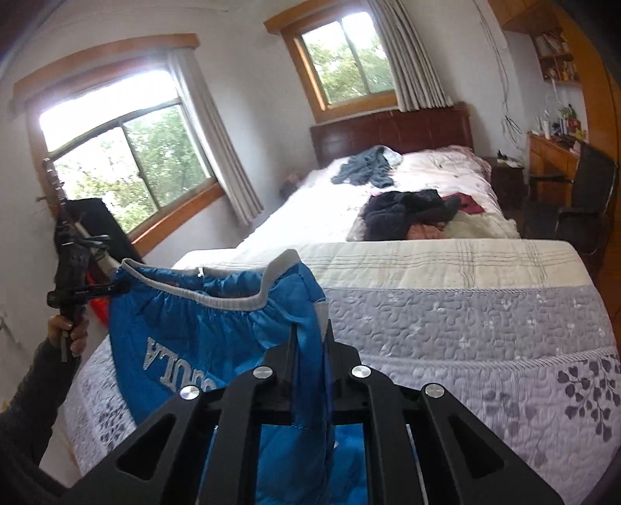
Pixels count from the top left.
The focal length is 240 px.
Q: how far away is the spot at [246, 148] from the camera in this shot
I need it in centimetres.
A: About 228.8 cm.
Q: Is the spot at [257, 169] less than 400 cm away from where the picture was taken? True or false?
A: True.
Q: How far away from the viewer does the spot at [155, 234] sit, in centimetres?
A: About 158.3 cm.
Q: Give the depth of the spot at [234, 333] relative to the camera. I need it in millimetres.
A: About 144 mm.
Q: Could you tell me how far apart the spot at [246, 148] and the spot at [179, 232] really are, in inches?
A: About 46.6 in.
